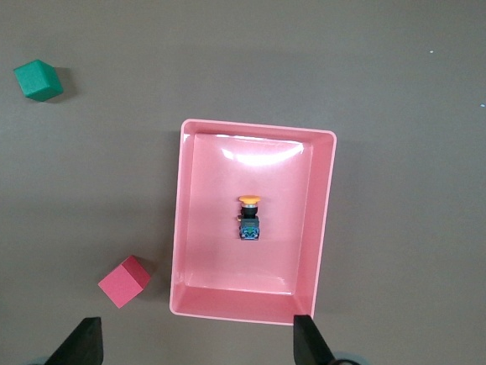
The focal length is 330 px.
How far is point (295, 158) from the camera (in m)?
0.60
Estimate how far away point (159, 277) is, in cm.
63.8
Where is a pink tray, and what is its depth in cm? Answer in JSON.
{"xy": [227, 277], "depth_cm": 63.4}
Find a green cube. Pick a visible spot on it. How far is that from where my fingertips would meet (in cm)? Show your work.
Where the fingertips would meet: at (198, 321), depth ≈ 16.4 cm
Green cube: at (37, 77), depth ≈ 54.5 cm
Ahead = object depth - fingertip depth = 54.5 - 16.4 = 38.1 cm
Right of the fingertips ≈ -29.8 cm
Down from the fingertips ≈ -27.2 cm
Distance = √(ahead² + right² + down²) = √(38.1² + (-29.8)² + (-27.2)²) = 55.5 cm
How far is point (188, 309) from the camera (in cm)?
55.8
